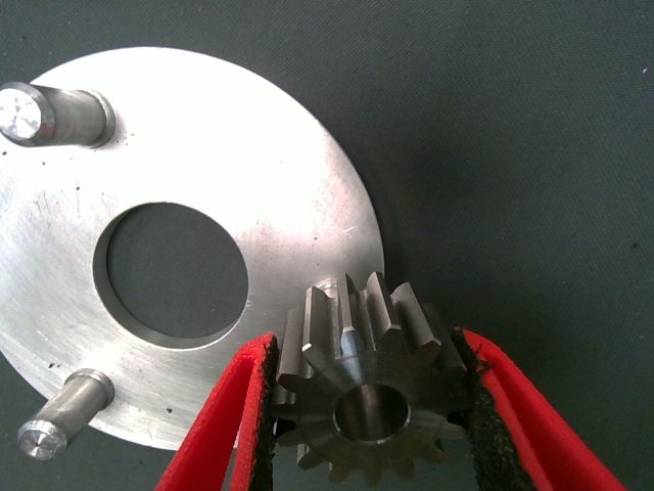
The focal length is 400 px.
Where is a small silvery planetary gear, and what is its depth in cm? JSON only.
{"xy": [371, 372], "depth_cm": 7.6}
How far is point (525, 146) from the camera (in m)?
0.117
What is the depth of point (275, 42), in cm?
11.0
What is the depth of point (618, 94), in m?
0.113
